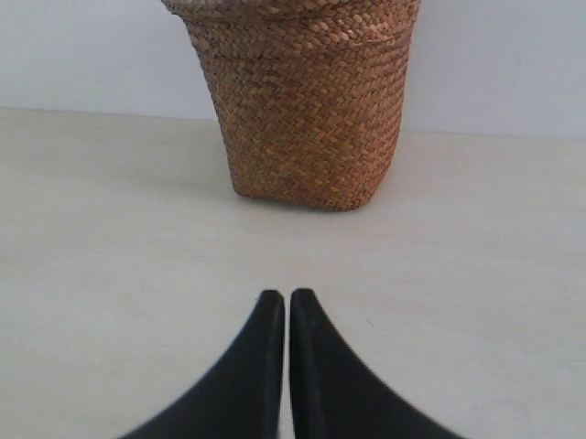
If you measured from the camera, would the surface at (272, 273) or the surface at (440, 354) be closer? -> surface at (440, 354)
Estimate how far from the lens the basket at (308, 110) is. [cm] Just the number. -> 40.5
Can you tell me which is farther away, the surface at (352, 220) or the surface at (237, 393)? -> surface at (352, 220)
